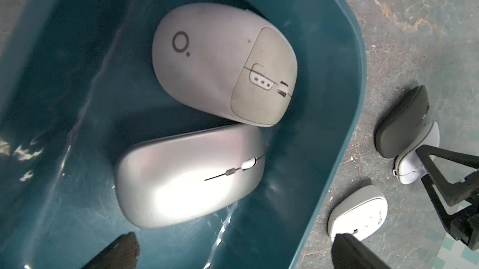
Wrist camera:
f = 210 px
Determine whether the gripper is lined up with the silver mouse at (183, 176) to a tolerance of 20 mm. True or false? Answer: False.
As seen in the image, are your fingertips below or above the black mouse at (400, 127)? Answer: Below.
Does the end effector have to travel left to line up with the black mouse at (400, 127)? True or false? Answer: False.
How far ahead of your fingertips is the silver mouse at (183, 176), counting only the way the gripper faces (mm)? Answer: 44 mm.
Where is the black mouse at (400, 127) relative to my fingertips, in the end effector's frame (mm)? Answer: 217 mm to the right, then 26 mm down, then 174 mm forward.
